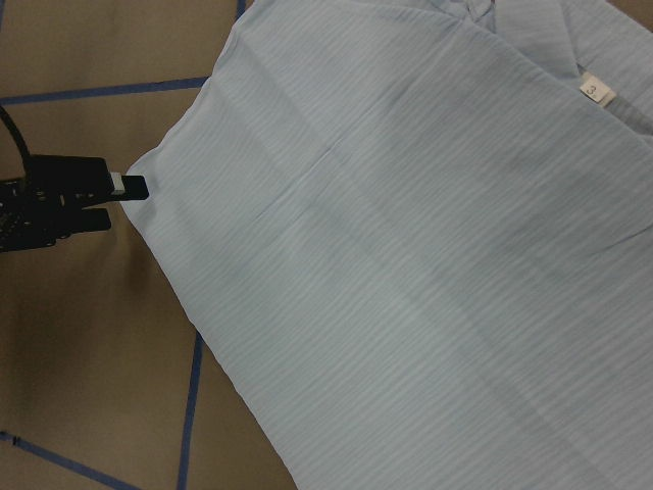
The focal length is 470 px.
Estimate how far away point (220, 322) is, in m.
0.412
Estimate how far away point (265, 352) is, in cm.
39.1
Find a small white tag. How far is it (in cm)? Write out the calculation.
Location: (593, 87)
Endpoints: (584, 80), (610, 101)
Span in pixels = √((610 - 584)² + (101 - 80)²) = 33 px
True span ≈ 2.1 cm
Distance from the camera = focal length × true span / span in pixels = 470 × 2.1 / 33 = 29.9 cm
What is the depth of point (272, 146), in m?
0.410
